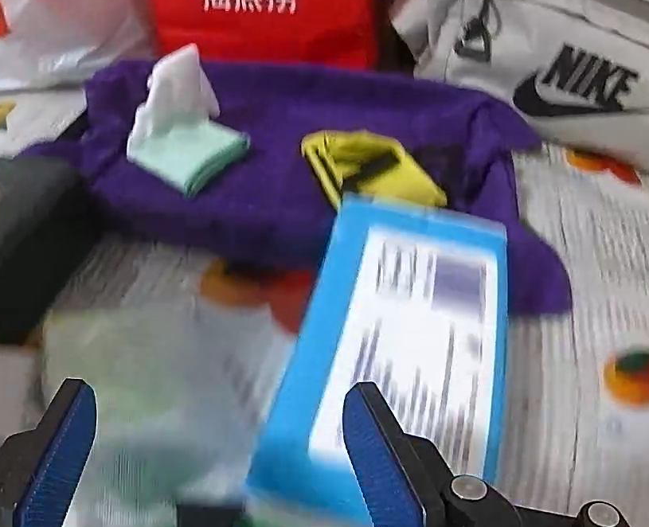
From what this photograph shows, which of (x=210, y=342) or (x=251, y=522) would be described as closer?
(x=251, y=522)

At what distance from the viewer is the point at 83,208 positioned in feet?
0.897

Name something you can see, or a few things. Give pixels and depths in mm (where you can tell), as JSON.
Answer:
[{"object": "clear plastic bag", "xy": [152, 381]}, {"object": "blue box", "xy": [409, 342], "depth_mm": 193}]

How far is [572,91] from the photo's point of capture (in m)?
0.376

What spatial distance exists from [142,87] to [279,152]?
162mm

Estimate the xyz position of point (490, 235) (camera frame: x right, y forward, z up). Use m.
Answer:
(0.084, 0.239, 0.014)

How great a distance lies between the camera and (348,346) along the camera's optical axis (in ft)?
0.626

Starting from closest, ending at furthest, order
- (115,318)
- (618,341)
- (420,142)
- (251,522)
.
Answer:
(251,522)
(115,318)
(618,341)
(420,142)

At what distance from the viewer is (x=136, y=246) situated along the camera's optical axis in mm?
304

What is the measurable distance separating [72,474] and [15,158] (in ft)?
0.863

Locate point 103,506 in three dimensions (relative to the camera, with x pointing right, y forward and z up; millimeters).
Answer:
(-93, 182, -109)

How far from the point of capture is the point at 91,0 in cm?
40.7

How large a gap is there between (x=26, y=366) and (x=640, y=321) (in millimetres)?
369

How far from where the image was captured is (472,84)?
40.8cm

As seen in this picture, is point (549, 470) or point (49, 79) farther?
point (49, 79)

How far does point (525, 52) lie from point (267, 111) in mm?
238

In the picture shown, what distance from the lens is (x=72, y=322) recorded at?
8.32 inches

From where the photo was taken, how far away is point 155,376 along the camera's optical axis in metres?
0.201
